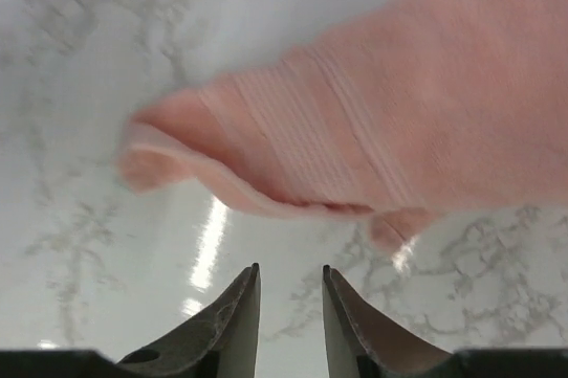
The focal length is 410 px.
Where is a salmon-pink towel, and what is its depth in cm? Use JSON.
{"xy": [433, 105], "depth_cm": 19.3}
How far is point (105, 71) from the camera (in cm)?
25.8
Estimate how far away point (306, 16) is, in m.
0.235
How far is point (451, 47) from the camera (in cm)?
20.3
